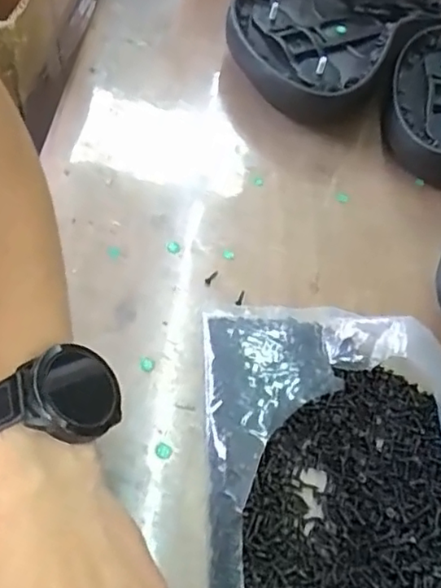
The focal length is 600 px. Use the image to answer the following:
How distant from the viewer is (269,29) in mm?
574

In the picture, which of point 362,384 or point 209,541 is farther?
point 362,384

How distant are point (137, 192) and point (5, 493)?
306mm

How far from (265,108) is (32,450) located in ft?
1.36

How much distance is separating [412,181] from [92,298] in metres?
0.31

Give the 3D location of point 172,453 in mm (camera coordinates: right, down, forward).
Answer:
(-33, 106, 414)

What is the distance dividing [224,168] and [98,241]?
0.14 meters

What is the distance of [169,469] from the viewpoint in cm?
41.2

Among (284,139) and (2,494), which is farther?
(284,139)

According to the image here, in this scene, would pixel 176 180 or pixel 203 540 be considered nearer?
pixel 203 540

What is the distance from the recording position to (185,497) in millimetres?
405

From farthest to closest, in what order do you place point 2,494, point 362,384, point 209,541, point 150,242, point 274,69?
point 274,69, point 150,242, point 362,384, point 209,541, point 2,494

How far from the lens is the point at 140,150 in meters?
0.54

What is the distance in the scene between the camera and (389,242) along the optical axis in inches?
20.96

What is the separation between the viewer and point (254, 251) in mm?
505

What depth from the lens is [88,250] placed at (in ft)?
1.60

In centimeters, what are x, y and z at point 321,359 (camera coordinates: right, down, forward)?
(7.2, 4.6, 44.3)

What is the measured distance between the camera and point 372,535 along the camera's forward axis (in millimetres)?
395

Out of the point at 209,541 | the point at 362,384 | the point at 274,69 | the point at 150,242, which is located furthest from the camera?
the point at 274,69

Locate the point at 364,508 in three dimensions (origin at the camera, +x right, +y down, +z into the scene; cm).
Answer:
(9.1, 13.5, 40.5)

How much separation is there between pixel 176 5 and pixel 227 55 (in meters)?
0.11

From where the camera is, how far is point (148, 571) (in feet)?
0.97

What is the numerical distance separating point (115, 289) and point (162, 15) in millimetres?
337
